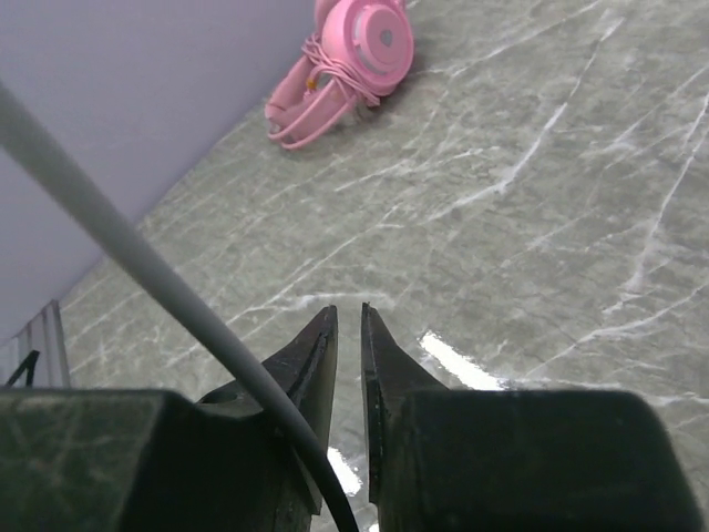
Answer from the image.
[request] Relative to the gripper, how far over to the left or right is the ear cup located at 368,36 (mm)? Leave out the unit. Count right as positive.
[reply] +8
[request] Robot self-check: advance 220 millimeters in gripper direction; still short of the ear cup located at 368,36?
[reply] yes
